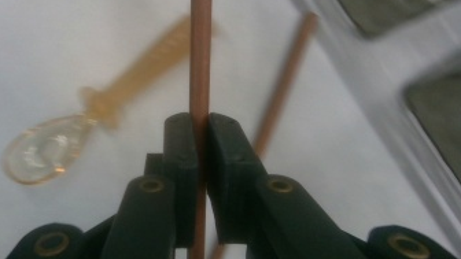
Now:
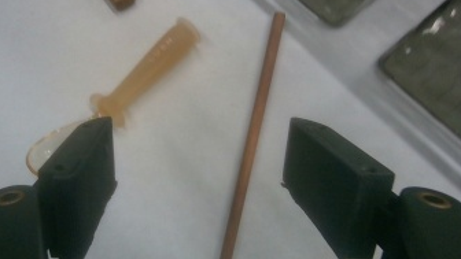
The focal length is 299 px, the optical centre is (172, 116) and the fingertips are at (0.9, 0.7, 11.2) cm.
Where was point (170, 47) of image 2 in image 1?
[180, 42]
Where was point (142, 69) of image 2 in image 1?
[144, 64]
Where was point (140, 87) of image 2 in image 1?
[139, 83]
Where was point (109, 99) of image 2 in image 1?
[102, 94]
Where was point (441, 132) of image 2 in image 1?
[445, 176]
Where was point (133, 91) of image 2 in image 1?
[131, 87]
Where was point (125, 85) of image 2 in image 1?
[123, 81]
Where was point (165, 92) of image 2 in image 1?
[166, 90]
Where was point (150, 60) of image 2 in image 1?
[154, 57]
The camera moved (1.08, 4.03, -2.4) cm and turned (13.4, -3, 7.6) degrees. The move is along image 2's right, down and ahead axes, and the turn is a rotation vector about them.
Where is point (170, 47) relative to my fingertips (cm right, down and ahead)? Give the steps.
Match in image 1: (180, 42)
Lens distortion: small
Corrected for the turn = (180, 42) rotated by (-13.4, 3, -7.6) degrees = (190, 112)
Parallax in y = 112 - 47 = 65 px
Pixels from centre = 112 - 116 = -4 px
Depth = (focal length * move down - pixels from centre * move ahead) / parallax = (299 * 4.03 - (-4) * (-2.4)) / 65 = (1204.97 - 9.6) / 65 = 1195.37 / 65 = 18.4 cm
Right of the camera = (x - centre x) * depth / focal length = (170 - 172) * 18.4 / 299 = -0.1 cm
Down from the camera = (y - centre y) * depth / focal length = (47 - 116) * 18.4 / 299 = -4.2 cm
Offset = (right, down, depth) - fingertips = (-0.1, -4.2, 18.4) - (0.9, 0.7, 11.2) = (-1.0, -4.9, 7.2) cm
Between the fingers? no
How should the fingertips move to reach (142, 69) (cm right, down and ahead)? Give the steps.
Match in image 1: (144, 64)
Lens distortion: small
Corrected for the turn = (144, 64) rotated by (-13.4, 3, -7.6) degrees = (158, 137)
Parallax in y = 137 - 69 = 68 px
Pixels from centre = 137 - 116 = 21 px
Depth = (focal length * move down - pixels from centre * move ahead) / parallax = (299 * 4.03 - 21 * (-2.4)) / 68 = (1204.97 - (-50.4)) / 68 = 1255.37 / 68 = 18.5 cm
Right of the camera = (x - centre x) * depth / focal length = (142 - 172) * 18.5 / 299 = -1.9 cm
Down from the camera = (y - centre y) * depth / focal length = (69 - 116) * 18.5 / 299 = -2.9 cm
Offset = (right, down, depth) - fingertips = (-1.9, -2.9, 18.5) - (0.9, 0.7, 11.2) = (-2.8, -3.6, 7.3) cm
Between the fingers? no
